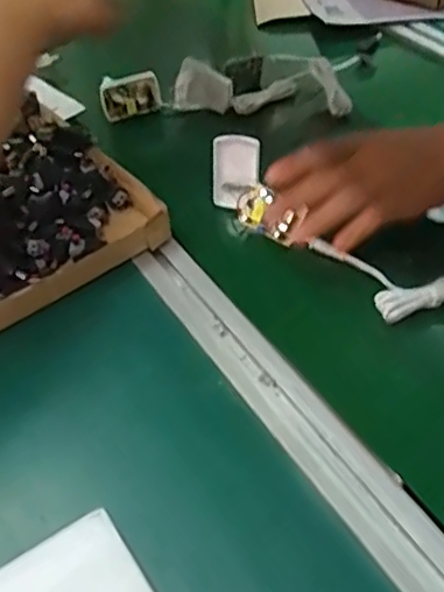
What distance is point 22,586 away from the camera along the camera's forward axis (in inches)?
14.09

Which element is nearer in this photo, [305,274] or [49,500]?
[49,500]

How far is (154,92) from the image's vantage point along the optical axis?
734 millimetres

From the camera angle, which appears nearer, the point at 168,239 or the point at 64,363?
the point at 64,363

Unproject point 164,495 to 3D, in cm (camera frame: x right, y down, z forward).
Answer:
(-3.5, 12.5, 43.0)

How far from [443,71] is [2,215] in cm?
52.0

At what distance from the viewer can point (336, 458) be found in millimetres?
414

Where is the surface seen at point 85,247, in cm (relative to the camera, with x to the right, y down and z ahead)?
(-10.7, -3.8, 55.1)

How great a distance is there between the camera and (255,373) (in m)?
0.47

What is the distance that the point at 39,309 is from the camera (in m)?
0.53

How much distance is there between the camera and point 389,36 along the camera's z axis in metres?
0.81

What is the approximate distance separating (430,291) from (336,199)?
0.10m

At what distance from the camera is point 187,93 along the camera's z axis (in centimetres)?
72.4

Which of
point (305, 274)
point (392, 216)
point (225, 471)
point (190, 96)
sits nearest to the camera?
point (225, 471)

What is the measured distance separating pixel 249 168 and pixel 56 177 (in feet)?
0.55

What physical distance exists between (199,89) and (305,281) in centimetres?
26.0

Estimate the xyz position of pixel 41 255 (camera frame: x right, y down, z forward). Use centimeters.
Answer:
(-14.0, -3.1, 54.6)

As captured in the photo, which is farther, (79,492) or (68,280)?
(68,280)

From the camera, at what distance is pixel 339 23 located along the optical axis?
853 mm

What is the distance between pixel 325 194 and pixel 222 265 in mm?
135

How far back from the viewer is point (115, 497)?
43.5 centimetres

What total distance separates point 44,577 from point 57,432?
12.1cm

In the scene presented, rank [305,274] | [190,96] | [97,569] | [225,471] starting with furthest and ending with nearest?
[190,96] > [305,274] > [225,471] > [97,569]
